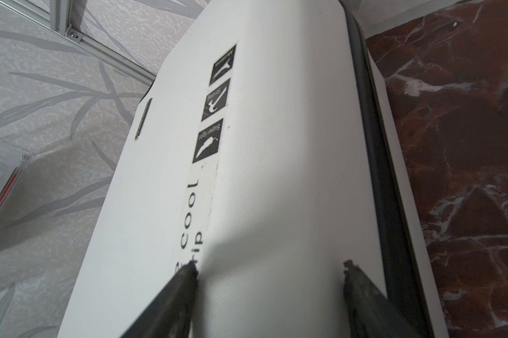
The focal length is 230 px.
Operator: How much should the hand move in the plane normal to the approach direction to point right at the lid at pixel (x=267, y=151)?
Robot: 0.2 cm to the right and 3.8 cm up
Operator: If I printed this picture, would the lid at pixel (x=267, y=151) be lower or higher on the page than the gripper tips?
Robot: Higher
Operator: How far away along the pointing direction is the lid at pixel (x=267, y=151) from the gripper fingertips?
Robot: Around 3.1 cm
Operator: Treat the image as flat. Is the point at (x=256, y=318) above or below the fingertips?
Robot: Below
